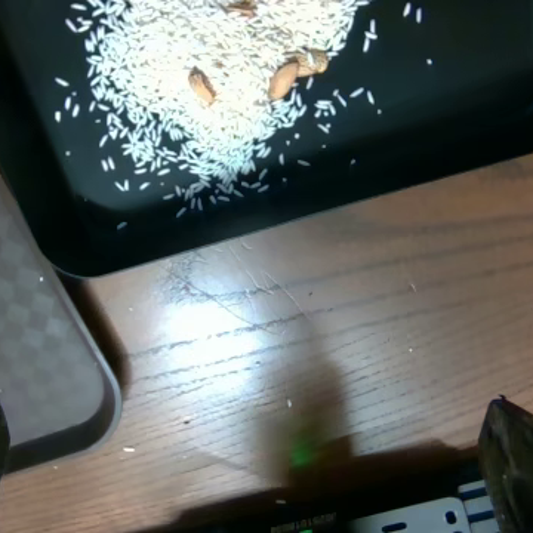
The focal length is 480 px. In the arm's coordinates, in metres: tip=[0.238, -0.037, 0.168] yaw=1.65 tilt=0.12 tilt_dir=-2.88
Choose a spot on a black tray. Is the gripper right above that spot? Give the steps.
Black tray: pixel (515, 91)
Where the gripper would land: (246, 226)
Gap right in the picture ≈ 0.134 m
Gap up in the picture ≈ 0.073 m
Picture right, in the arm's axes = (cos(yaw), sin(yaw)) = (cos(1.65), sin(1.65)) = (-0.079, 0.997)
Picture up, in the arm's axes = (-sin(yaw), cos(yaw)) = (-0.997, -0.079)
Move = gap right × picture right + gap up × picture up = 0.134 × (-0.079, 0.997) + 0.073 × (-0.997, -0.079) = (-0.083, 0.128) m
Target = tip + move = (0.238, -0.037) + (-0.083, 0.128) = (0.155, 0.091) m
Length of the move = √((-0.083)² + 0.128²) = 0.153 m
Lined up (within 0.02 m)? 0.153 ≥ 0.02, so no
